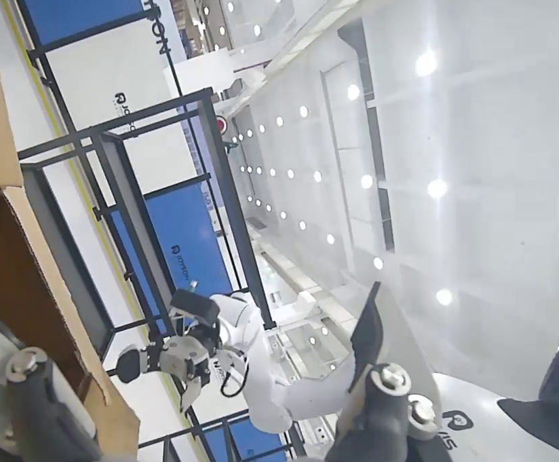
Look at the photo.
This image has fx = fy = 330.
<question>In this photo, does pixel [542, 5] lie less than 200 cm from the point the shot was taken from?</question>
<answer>No.</answer>
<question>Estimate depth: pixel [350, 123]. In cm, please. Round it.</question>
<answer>Approx. 526 cm.</answer>
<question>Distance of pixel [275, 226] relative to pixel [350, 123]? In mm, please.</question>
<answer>Approx. 2676 mm.</answer>
